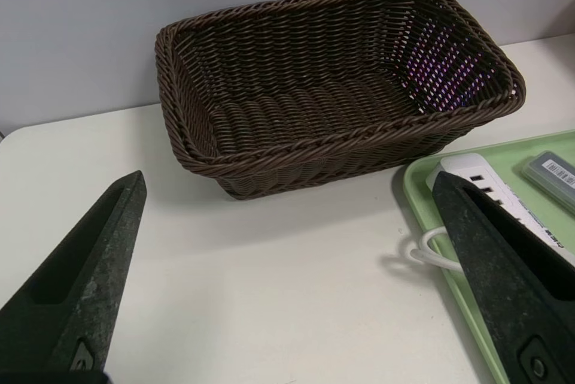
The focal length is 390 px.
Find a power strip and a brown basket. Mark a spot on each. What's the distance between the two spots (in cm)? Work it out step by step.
Power strip: at (467, 166), depth ≈ 34.8 cm
Brown basket: at (323, 85), depth ≈ 45.8 cm
Offset in the image plane ≈ 15.2 cm
Depth offset = 45.8 - 34.8 = 11.0 cm
Straight-line distance = √(offset in the image plane² + depth offset²) = √(15.2² + 11.0²) = 18.8 cm
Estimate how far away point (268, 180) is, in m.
0.344
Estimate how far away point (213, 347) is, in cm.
30.9
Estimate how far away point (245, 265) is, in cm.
34.7
